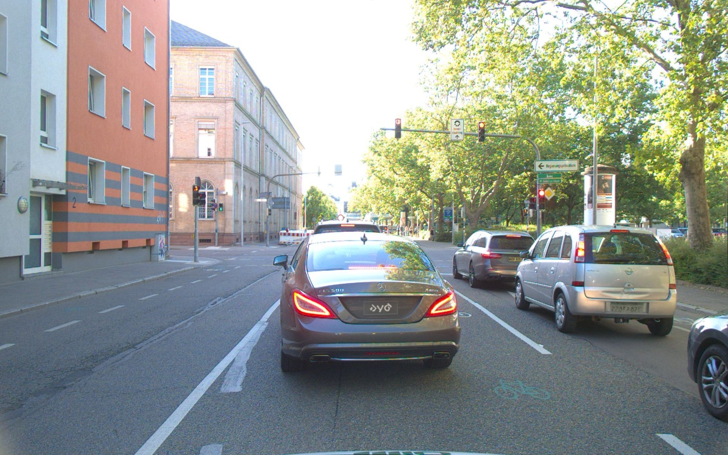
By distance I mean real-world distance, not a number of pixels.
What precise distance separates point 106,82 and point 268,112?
130ft

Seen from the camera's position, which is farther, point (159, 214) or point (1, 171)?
point (159, 214)

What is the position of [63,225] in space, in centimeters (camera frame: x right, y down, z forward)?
(-895, 5, 1787)

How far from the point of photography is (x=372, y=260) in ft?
18.7

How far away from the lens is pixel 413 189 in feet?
244

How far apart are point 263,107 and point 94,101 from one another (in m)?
36.8

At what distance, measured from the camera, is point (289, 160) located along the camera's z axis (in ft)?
253

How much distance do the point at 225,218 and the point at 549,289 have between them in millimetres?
36507

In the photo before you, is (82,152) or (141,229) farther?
(141,229)

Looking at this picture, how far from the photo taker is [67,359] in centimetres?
734

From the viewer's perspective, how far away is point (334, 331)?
5516mm

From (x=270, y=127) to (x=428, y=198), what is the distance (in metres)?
21.4

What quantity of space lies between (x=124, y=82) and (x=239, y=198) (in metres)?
25.0

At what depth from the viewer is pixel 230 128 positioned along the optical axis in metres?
44.1

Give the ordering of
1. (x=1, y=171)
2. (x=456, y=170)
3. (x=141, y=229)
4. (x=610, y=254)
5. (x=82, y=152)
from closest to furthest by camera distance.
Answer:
(x=610, y=254) → (x=1, y=171) → (x=82, y=152) → (x=141, y=229) → (x=456, y=170)

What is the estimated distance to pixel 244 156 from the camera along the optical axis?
4952cm

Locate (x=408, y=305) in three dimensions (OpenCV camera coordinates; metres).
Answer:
(0.36, 0.73, 5.73)

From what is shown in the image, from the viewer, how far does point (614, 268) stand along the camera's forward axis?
29.3ft

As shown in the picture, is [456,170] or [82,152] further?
[456,170]

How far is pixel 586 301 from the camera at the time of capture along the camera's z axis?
896cm

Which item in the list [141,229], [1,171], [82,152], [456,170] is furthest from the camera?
[456,170]

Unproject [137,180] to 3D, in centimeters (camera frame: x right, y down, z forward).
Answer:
(-888, -157, 2344)

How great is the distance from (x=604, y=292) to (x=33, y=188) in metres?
14.2
